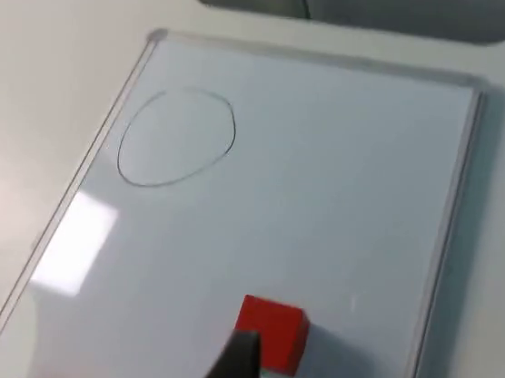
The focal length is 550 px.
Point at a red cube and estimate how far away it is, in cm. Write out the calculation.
Pixel: (276, 334)
Endpoints: (262, 367), (278, 303)
Apparent span = sqrt((278 - 262)**2 + (367 - 303)**2) = 66 px
Actual span ~ 5.0 cm
Depth = focal length * actual span / apparent span = 550 * 5.0 / 66 = 41.7 cm
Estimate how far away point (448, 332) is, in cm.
46.3
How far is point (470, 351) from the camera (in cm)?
45.4
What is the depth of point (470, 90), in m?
0.56
